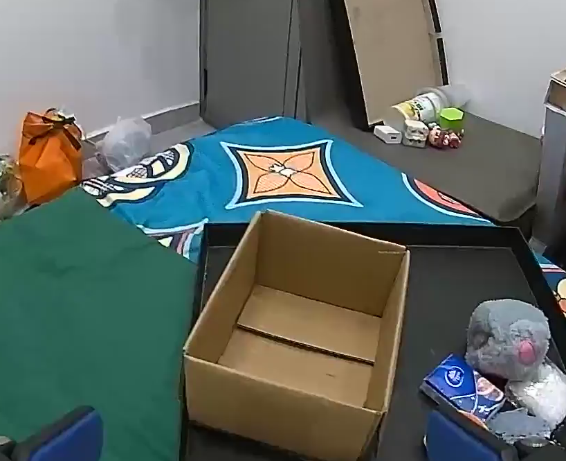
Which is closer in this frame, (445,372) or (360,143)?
(445,372)

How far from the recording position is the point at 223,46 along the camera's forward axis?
67.20 inches

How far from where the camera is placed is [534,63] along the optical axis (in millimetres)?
980

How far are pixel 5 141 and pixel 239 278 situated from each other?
1.271m

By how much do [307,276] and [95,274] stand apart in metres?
0.243

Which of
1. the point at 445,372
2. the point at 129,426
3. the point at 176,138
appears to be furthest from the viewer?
the point at 176,138

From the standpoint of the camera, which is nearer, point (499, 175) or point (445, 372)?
point (445, 372)

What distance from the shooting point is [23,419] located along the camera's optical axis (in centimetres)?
39.8

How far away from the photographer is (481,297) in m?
0.556

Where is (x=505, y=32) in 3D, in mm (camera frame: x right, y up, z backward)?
(487, 444, -1003)

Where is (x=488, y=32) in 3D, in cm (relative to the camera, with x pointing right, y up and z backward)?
(45.7, 45.2, -103.2)

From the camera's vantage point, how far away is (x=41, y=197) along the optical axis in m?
1.353

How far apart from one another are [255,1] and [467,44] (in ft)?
2.383

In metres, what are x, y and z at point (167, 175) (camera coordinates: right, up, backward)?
(-0.167, 0.082, -0.734)

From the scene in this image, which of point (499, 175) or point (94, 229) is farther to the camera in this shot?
point (499, 175)

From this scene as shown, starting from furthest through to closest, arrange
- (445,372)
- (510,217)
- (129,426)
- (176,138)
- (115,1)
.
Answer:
(176,138)
(115,1)
(510,217)
(445,372)
(129,426)

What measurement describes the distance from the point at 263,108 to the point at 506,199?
3.423 ft

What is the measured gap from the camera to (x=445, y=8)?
42.65 inches

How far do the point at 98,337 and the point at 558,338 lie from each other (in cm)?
49.1

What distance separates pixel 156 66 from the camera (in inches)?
66.42

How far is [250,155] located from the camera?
2.599 ft

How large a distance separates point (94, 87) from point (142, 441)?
4.619 ft

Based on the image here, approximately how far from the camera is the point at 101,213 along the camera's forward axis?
2.157 ft
